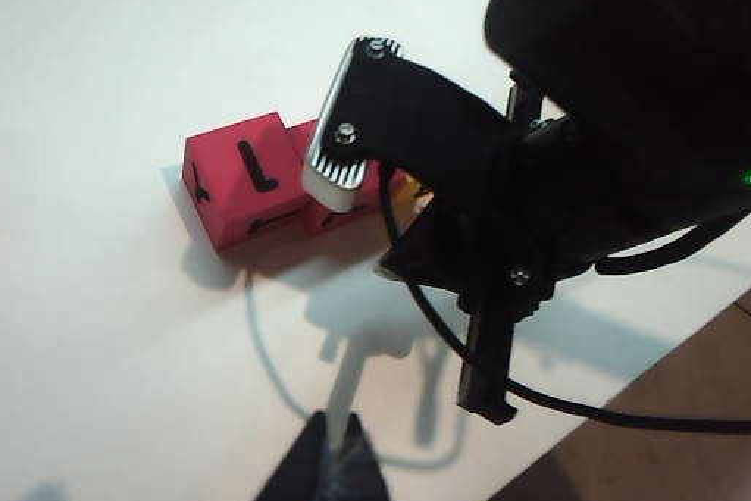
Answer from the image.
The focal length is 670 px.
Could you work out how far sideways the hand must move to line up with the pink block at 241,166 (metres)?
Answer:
0.069 left
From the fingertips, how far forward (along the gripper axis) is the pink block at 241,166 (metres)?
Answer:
0.218
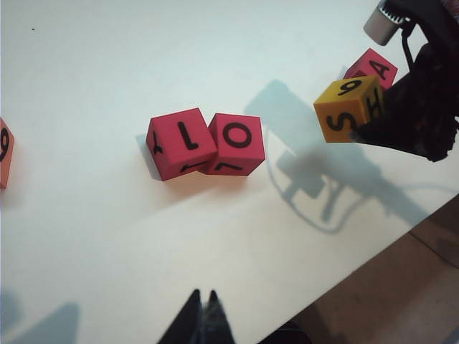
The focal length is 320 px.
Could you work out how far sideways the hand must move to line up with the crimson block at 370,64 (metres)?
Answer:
0.187 right
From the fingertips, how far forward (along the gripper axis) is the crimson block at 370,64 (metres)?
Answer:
0.395
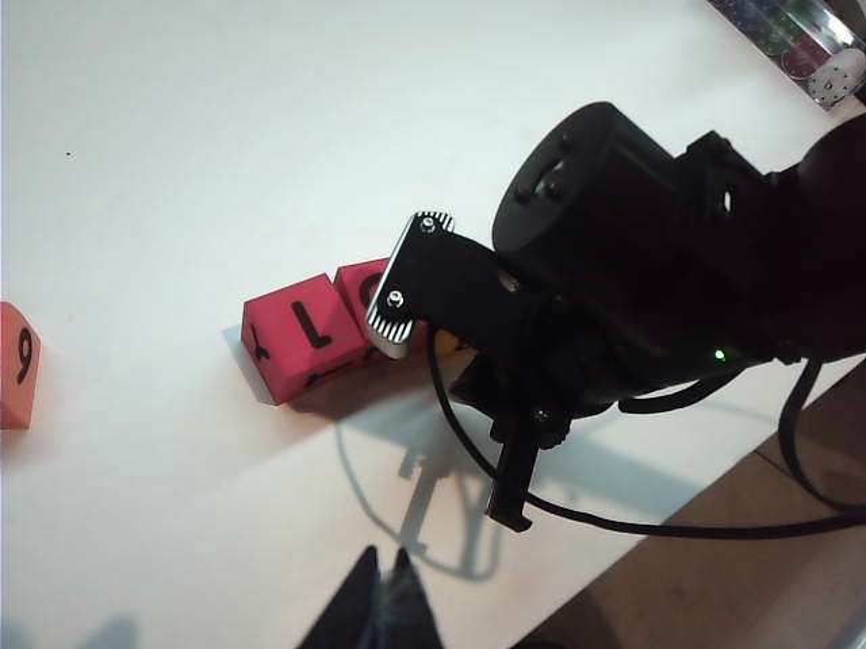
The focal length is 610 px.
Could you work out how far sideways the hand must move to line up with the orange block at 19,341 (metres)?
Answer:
0.210 left
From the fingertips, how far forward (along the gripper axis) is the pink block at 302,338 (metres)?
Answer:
0.211
